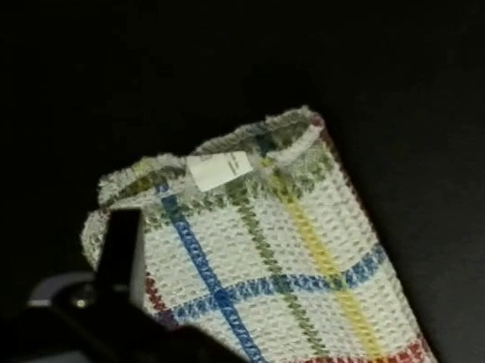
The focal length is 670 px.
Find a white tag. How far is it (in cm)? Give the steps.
Pixel: (218, 170)
Endpoints: (190, 175), (254, 168)
Apparent size = sqrt((254 - 190)^2 + (175 - 168)^2) = 64 px
Physical size: about 2.7 cm
Distance = focal length * physical size / apparent size = 670 * 2.7 / 64 = 28.3 cm
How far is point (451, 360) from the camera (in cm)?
28.2
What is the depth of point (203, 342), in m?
0.097
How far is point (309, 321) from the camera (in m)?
0.292
